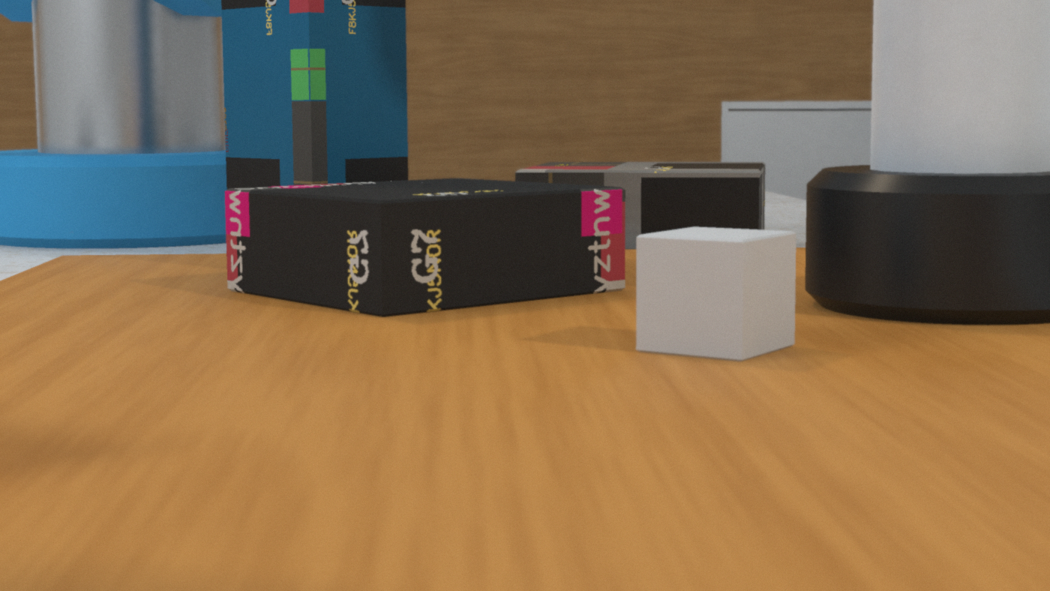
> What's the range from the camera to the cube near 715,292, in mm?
Close to 328 mm.
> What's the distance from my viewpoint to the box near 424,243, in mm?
Roughly 402 mm from the viewpoint.
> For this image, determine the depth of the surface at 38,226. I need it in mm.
The depth is 609 mm.
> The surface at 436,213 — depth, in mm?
Roughly 404 mm.
